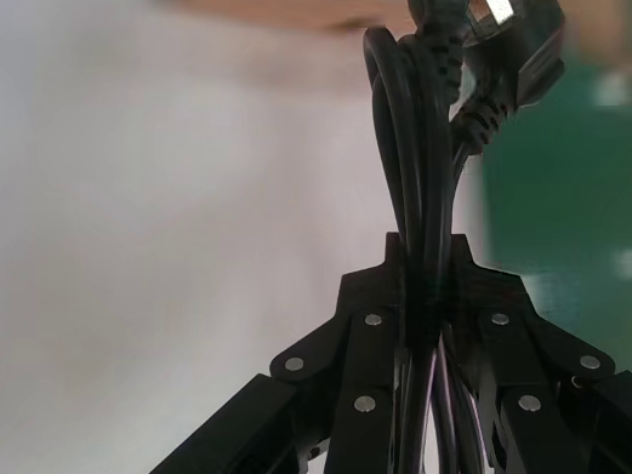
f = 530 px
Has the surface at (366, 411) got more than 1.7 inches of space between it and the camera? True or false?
true

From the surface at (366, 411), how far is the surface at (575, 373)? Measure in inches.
1.5

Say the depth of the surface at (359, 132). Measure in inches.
11.5

